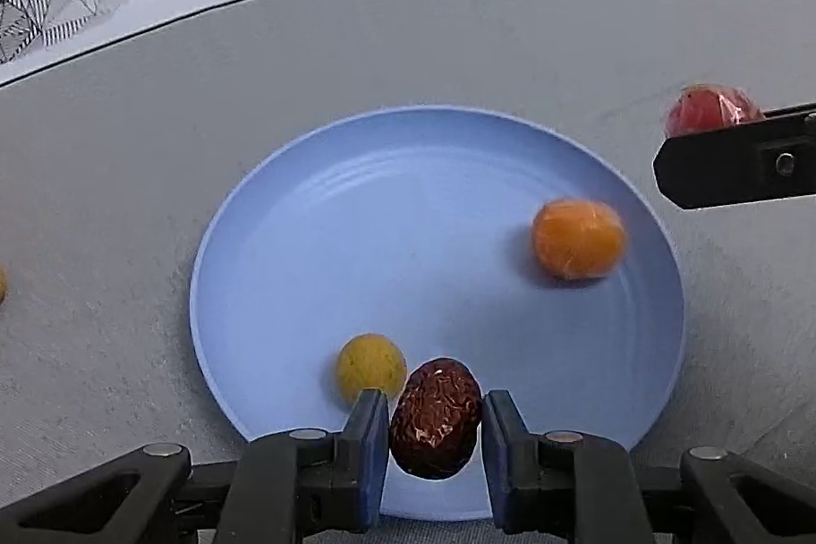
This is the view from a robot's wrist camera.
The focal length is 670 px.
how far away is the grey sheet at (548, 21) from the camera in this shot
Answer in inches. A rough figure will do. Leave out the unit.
16
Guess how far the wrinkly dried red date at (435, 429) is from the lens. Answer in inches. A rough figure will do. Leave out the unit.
5
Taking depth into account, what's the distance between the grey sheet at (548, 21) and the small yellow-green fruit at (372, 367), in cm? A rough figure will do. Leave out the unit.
28
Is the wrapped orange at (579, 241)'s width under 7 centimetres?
Yes.
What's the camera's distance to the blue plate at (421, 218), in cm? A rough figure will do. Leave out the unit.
30
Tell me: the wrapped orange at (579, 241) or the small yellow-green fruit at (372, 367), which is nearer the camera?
small yellow-green fruit
